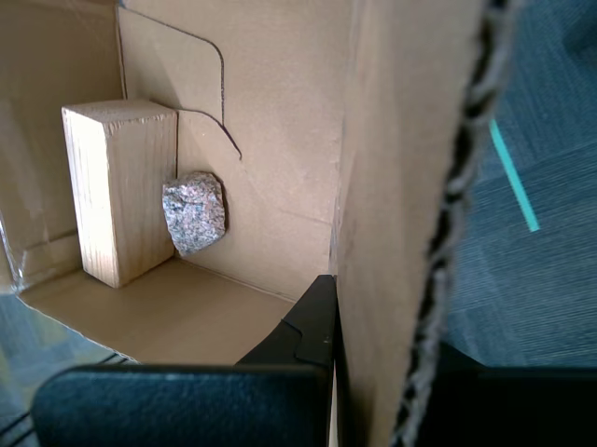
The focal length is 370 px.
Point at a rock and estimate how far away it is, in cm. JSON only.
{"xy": [193, 213], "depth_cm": 24.8}
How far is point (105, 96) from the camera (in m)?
0.254
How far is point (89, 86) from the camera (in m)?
0.243
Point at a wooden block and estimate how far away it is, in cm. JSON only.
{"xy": [116, 185], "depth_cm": 22.1}
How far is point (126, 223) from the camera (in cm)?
24.1
